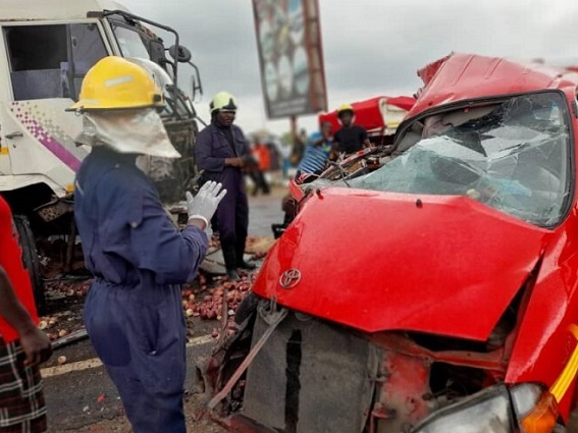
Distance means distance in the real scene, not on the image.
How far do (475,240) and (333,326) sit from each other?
2.25 ft

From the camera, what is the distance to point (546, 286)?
205 cm

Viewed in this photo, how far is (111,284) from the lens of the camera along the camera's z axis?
2.10 metres

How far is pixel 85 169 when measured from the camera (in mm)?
2129

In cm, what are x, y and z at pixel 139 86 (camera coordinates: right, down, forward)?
(-59, -51, 203)

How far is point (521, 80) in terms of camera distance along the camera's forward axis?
10.9 ft

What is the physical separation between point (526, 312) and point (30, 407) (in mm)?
2040

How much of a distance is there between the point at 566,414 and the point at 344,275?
1.04 meters

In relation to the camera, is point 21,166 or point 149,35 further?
point 149,35

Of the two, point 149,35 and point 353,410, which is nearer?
point 353,410

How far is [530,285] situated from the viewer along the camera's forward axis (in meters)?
2.07

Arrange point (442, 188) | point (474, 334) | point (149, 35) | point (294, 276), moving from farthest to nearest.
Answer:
point (149, 35) > point (442, 188) > point (294, 276) > point (474, 334)

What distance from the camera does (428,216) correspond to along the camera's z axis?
224 cm

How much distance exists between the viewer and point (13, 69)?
512 cm

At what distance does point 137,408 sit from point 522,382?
153 cm

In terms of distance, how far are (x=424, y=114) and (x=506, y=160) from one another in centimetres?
98

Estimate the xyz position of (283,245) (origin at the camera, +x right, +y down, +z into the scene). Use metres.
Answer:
(-0.03, 0.14, 2.56)

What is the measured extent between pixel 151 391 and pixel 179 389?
131 mm

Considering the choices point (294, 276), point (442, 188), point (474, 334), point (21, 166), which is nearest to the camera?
point (474, 334)

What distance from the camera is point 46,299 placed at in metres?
5.61

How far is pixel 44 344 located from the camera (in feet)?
6.74

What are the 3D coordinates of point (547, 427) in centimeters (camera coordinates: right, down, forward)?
(93, 75, 187)

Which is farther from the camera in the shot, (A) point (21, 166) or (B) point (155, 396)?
(A) point (21, 166)
